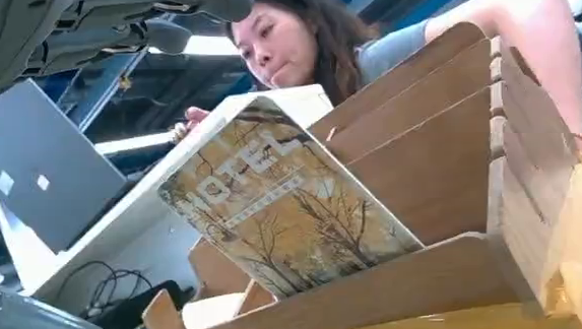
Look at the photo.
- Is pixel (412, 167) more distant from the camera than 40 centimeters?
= No
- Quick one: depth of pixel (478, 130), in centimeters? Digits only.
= 15.9
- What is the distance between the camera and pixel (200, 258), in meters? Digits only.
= 0.234
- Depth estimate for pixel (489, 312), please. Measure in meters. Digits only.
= 0.097
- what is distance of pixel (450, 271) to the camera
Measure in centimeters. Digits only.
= 9.9
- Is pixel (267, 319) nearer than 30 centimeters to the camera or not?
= Yes
